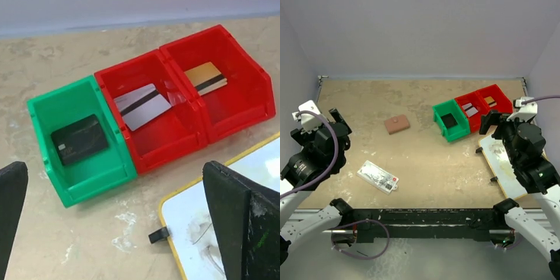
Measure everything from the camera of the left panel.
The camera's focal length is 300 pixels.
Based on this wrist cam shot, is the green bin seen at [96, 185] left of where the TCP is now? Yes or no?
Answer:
yes
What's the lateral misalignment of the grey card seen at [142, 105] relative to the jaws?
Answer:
5 centimeters to the right
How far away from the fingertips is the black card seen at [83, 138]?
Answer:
38 centimeters
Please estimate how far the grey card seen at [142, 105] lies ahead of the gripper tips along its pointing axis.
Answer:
30 centimeters
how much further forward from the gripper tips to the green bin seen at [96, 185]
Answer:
14 centimeters
